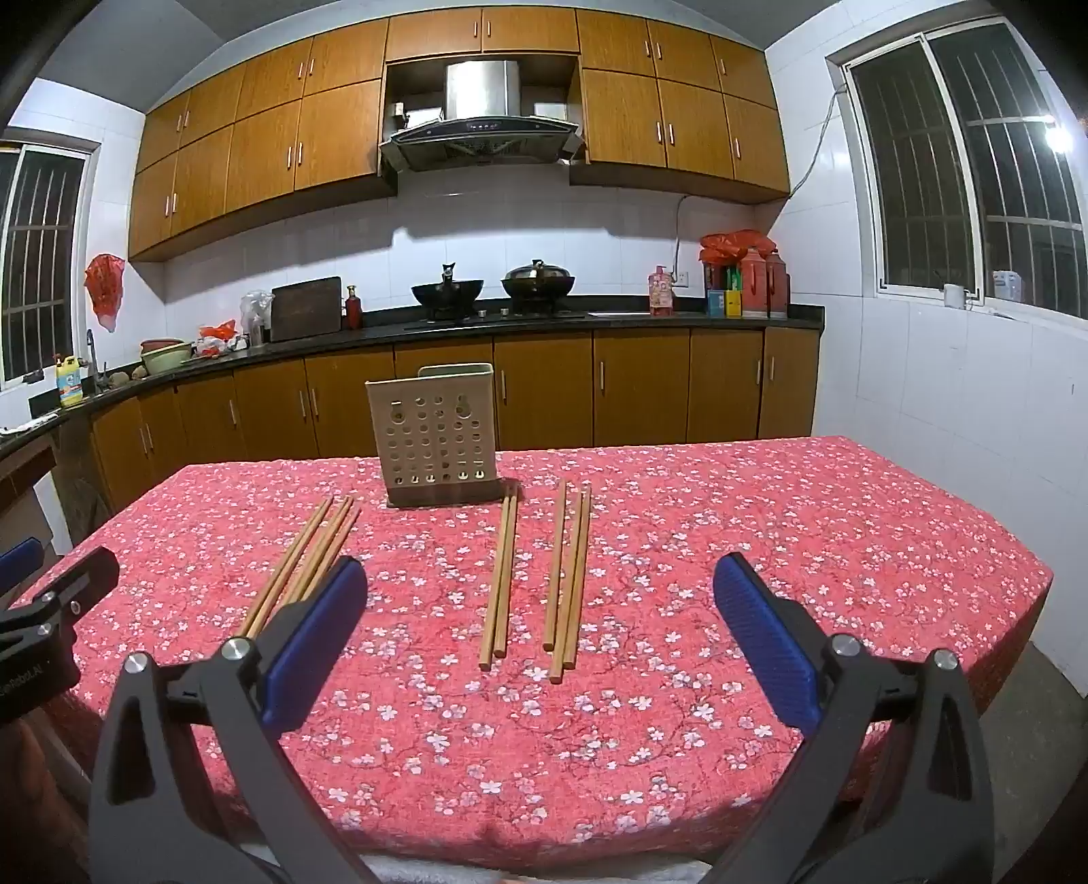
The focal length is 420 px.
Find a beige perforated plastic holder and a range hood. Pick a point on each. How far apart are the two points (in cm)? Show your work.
Beige perforated plastic holder: at (436, 419), depth ≈ 42.1 cm
Range hood: at (485, 127), depth ≈ 134.6 cm
Gap in the image plane ≈ 127.9 cm
Depth gap = 134.6 − 42.1 = 92.5 cm
Straight-line distance = √(gap in the image plane² + depth gap²) = √(127.9² + 92.5²) = 157.8 cm
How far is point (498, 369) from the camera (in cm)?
154.9
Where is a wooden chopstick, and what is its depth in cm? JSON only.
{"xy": [561, 495], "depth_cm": 46.3}
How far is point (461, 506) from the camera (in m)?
0.448
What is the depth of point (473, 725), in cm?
19.1
